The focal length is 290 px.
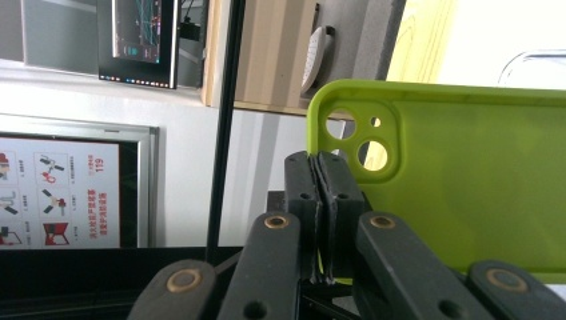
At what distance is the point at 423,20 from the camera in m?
0.30

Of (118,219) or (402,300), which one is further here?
(118,219)

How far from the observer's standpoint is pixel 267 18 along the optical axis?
1.18 m

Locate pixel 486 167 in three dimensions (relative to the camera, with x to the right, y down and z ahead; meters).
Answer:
(0.071, 0.003, 0.101)

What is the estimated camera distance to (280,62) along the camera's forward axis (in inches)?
49.75

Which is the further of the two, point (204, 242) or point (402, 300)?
point (204, 242)

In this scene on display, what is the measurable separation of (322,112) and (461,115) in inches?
1.94

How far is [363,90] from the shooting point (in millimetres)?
97

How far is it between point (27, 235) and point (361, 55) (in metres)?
1.67

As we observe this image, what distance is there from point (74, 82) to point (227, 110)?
81.2 centimetres

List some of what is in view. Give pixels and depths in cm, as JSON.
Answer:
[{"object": "case", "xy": [466, 194], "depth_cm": 10.1}]

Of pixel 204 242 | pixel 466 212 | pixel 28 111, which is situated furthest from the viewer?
pixel 204 242

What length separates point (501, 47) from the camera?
20.6cm

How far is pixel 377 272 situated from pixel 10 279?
137.5 cm

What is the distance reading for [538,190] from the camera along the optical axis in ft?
0.34

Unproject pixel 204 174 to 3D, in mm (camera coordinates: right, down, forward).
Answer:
(-346, 61, 1267)

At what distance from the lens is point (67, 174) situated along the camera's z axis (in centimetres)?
109.6

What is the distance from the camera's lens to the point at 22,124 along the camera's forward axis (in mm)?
1009
